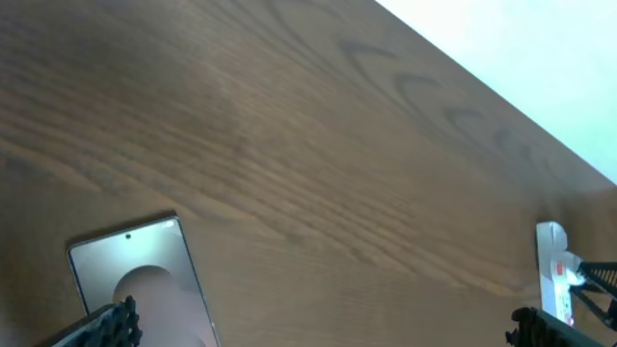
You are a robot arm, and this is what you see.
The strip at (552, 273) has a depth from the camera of 0.638 meters.
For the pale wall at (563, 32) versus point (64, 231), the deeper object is the pale wall at (563, 32).
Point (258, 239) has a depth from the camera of 0.375 meters.
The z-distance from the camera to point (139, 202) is 0.325 meters.
